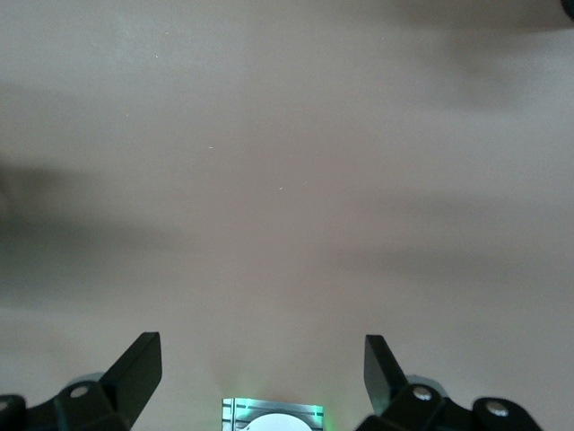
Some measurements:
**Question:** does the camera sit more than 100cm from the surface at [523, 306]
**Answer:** No

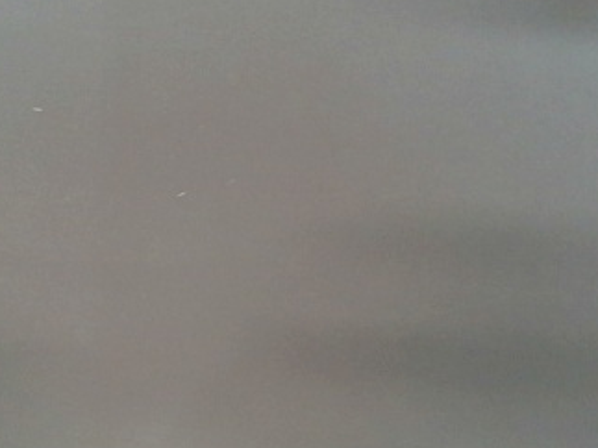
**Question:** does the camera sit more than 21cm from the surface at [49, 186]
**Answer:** Yes

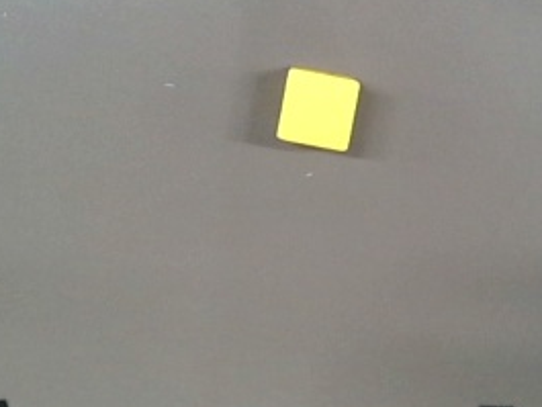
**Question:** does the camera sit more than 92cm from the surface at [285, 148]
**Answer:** No

